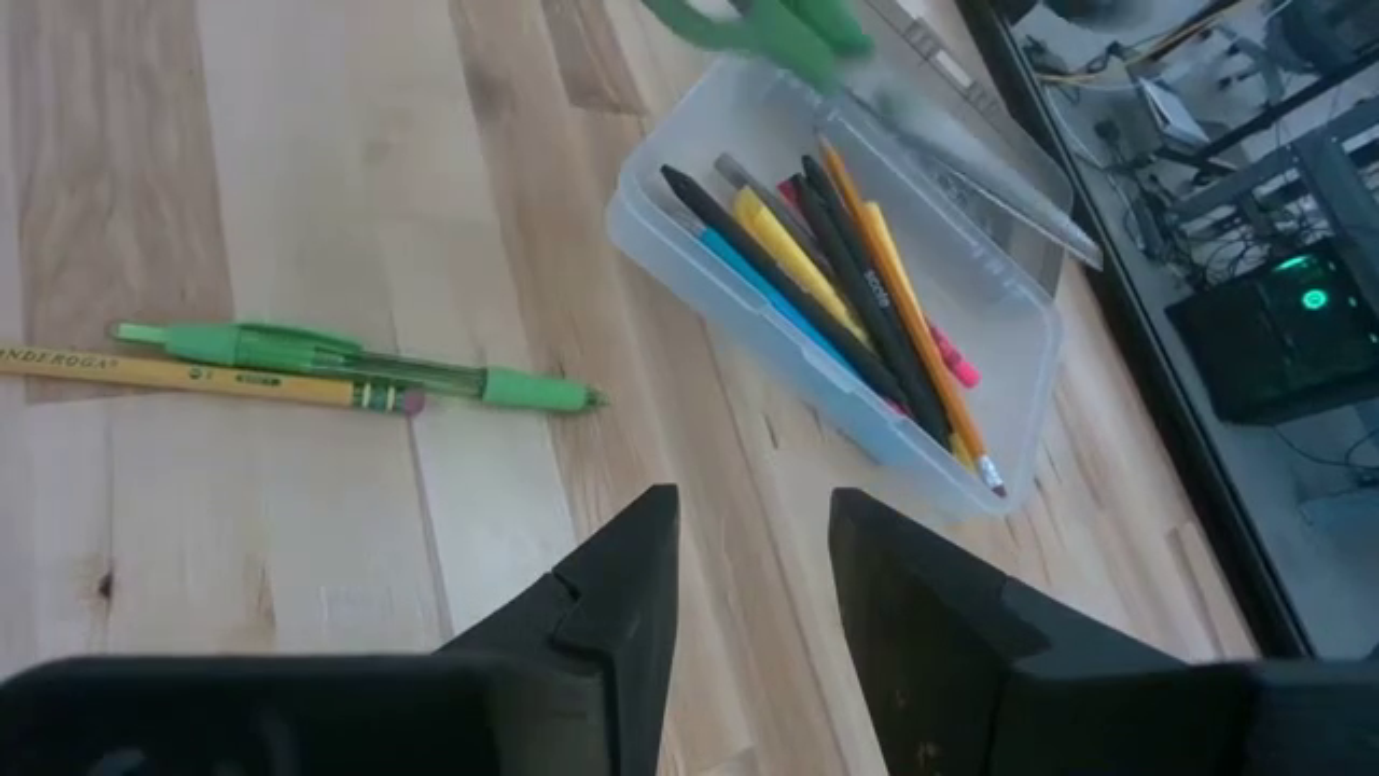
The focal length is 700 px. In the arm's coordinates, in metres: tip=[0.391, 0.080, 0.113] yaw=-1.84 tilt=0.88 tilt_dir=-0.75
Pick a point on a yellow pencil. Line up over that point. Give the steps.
Yellow pencil: at (205, 373)
Spot straight below the gripper: (519, 596)
Error right in the image: about -0.095 m
Error up in the image: about 0.054 m
Image right, in the arm's axes = (cos(yaw), sin(yaw)) = (cos(-1.84), sin(-1.84)) = (-0.266, -0.964)
Image up, in the arm's axes = (-sin(yaw), cos(yaw)) = (0.964, -0.266)
Move = error right * image right + error up * image up = -0.095 * (-0.266, -0.964) + 0.054 * (0.964, -0.266) = (0.077, 0.077) m
Goal = tip + move = (0.391, 0.080) + (0.077, 0.077) = (0.468, 0.157) m
Distance to move = sqrt(0.077^2 + 0.077^2) = 0.109 m
Lined up already (within 0.02 m)? 0.109 >= 0.02, so no
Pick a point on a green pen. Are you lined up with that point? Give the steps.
Green pen: at (356, 356)
Spot straight below the gripper: (519, 596)
Error right in the image: about -0.058 m
Error up in the image: about 0.068 m
Image right, in the arm's axes = (cos(yaw), sin(yaw)) = (cos(-1.84), sin(-1.84)) = (-0.266, -0.964)
Image up, in the arm's axes = (-sin(yaw), cos(yaw)) = (0.964, -0.266)
Move = error right * image right + error up * image up = -0.058 * (-0.266, -0.964) + 0.068 * (0.964, -0.266) = (0.081, 0.038) m
Goal = tip + move = (0.391, 0.080) + (0.081, 0.038) = (0.472, 0.118) m
Distance to move = sqrt(0.081^2 + 0.038^2) = 0.089 m
Lined up (within 0.02 m)? 0.089 >= 0.02, so no
